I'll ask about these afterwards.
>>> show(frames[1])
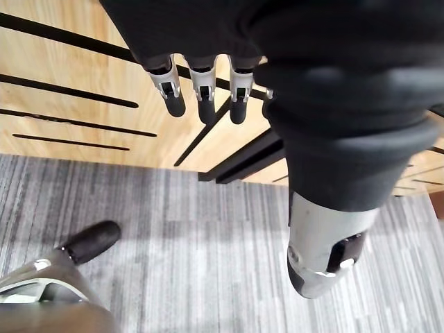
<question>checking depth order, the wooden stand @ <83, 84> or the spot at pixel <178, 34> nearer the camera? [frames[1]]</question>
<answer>spot at pixel <178, 34></answer>
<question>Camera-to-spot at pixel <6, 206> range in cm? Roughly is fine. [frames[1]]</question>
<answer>51</answer>
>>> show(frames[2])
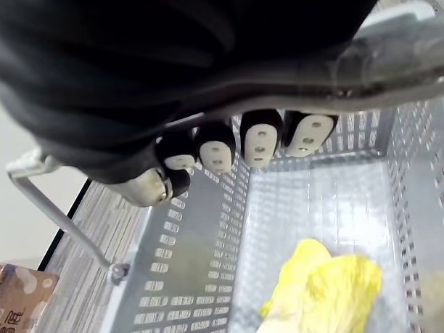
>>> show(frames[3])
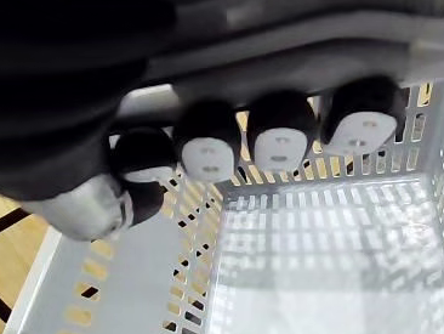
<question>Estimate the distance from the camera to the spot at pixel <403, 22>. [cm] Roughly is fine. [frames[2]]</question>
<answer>17</answer>
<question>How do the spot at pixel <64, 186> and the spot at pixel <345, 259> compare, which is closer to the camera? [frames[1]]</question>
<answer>spot at pixel <345, 259></answer>
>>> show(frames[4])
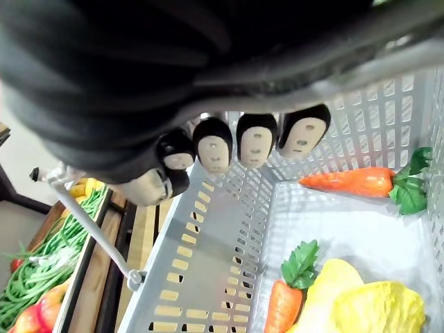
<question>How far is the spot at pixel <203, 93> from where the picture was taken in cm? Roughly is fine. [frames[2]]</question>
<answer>7</answer>
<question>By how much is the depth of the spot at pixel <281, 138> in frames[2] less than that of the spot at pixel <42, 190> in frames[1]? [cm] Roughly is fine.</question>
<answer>46</answer>
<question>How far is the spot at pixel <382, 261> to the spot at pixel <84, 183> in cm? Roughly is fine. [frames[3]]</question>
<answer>33</answer>
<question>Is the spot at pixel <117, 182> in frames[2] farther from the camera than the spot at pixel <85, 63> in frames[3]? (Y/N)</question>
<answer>Y</answer>
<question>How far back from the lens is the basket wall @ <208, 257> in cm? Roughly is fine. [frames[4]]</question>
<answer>23</answer>
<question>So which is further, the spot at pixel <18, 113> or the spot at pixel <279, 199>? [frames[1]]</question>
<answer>spot at pixel <279, 199></answer>
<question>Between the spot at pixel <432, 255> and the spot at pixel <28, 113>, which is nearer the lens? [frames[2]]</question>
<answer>spot at pixel <28, 113></answer>
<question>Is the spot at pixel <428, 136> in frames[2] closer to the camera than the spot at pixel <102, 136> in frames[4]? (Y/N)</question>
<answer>N</answer>
